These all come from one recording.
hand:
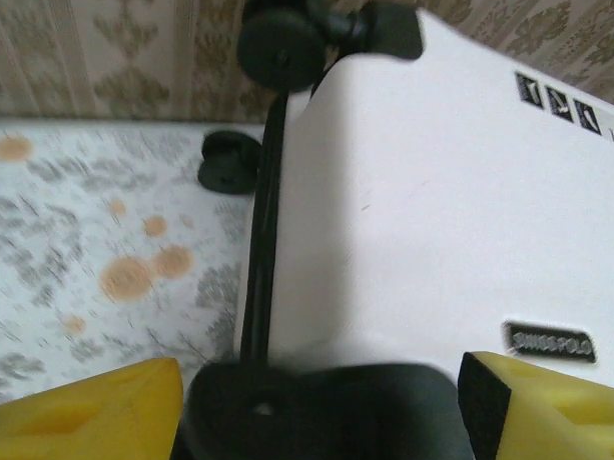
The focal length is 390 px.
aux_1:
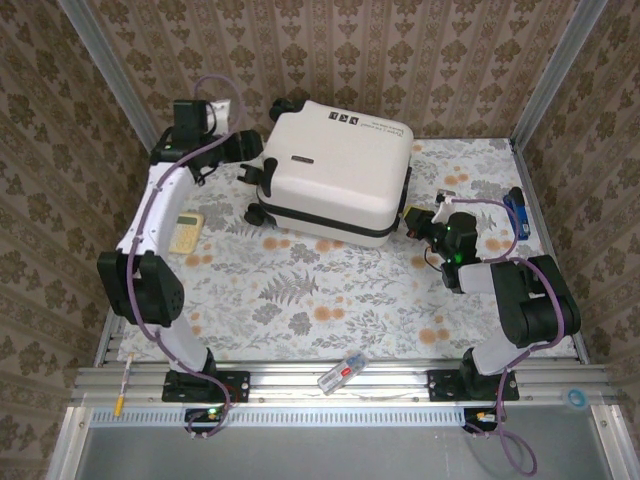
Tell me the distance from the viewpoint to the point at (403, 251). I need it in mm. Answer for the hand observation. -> Around 167 millimeters.
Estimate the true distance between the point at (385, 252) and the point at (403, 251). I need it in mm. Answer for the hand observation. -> Estimated: 9 millimeters.
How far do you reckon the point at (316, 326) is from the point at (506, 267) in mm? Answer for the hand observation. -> I'd say 96 millimeters.
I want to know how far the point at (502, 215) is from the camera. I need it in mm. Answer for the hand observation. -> About 196 millimeters from the camera.
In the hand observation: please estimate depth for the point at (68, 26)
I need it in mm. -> It's about 312 millimeters away.
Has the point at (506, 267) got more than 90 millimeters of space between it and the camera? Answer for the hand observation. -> yes
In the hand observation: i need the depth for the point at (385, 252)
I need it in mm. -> 165 millimeters from the camera.
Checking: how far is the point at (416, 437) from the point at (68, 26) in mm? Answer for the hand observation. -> About 373 millimeters apart.
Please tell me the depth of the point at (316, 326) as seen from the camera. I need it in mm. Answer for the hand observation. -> Roughly 165 millimeters.
